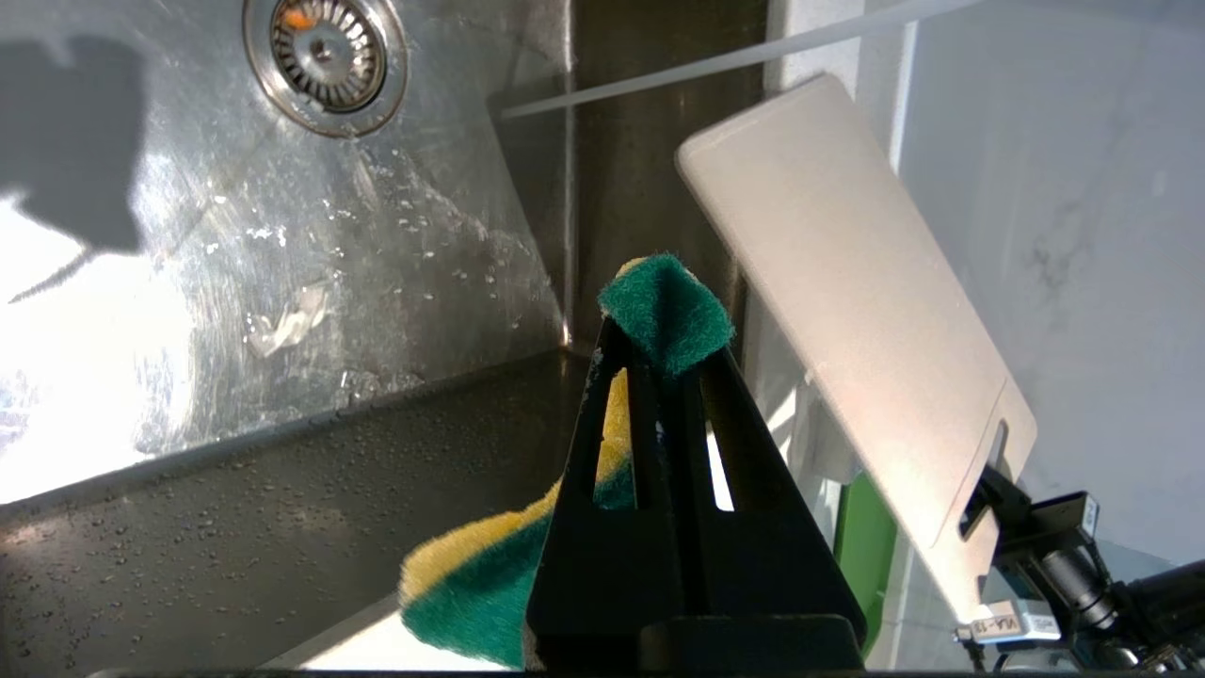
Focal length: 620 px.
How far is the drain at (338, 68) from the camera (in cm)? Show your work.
Real size ≈ 11.0 cm
Edge pixels: (253, 68), (405, 68)
Size in pixels = 405 - 253 = 152 px
Depth = focal length × real size / size in pixels = 620 × 11.0 / 152 = 44.9 cm
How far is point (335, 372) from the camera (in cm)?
46.5
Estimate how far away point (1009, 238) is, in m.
0.55
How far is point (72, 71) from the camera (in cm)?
32.9
